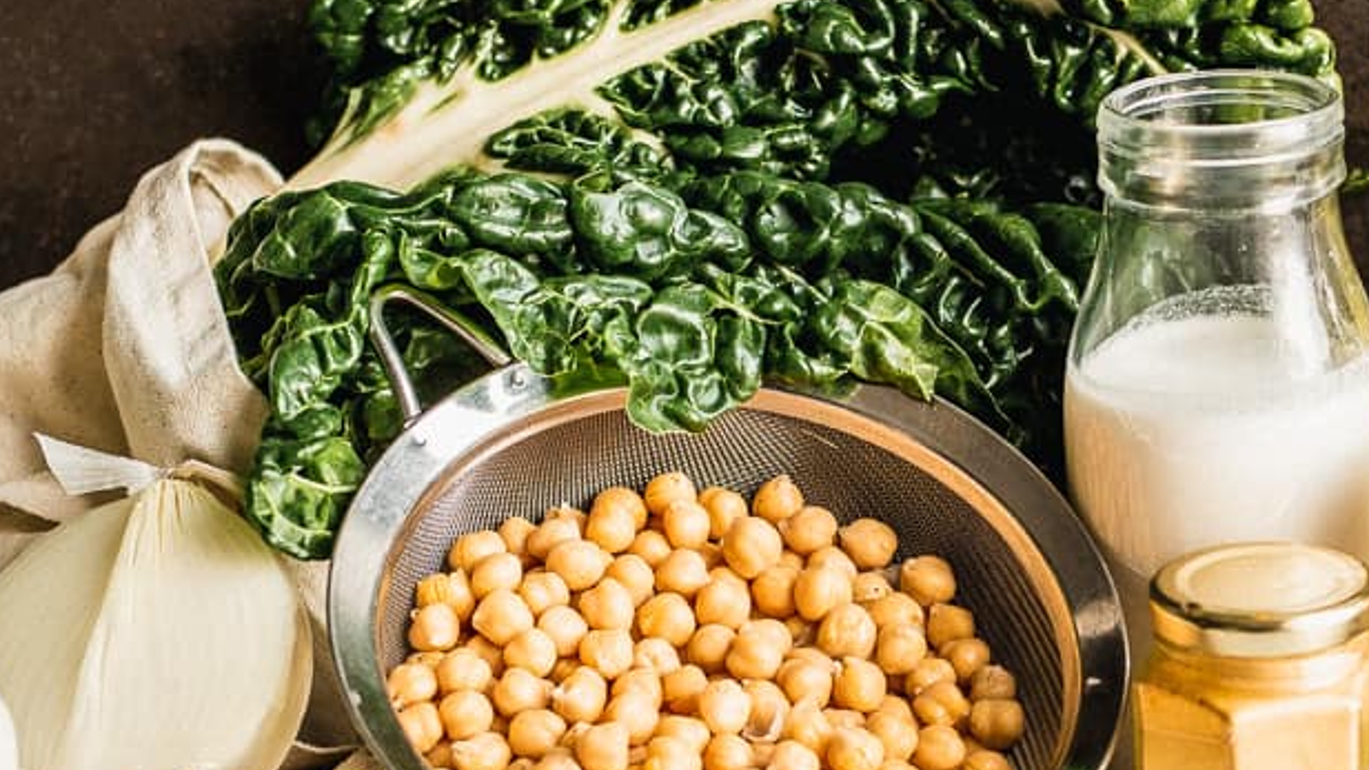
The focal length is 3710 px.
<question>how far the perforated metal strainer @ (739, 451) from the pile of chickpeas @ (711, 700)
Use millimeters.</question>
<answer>75 mm</answer>
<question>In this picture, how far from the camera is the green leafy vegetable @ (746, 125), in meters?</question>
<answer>0.950 m</answer>
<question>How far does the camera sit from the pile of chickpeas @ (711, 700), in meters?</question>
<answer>0.848 m</answer>
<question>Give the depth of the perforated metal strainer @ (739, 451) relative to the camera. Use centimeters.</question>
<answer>89.4 cm</answer>
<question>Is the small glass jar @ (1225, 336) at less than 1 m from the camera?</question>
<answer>yes</answer>
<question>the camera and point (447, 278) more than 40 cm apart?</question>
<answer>yes</answer>
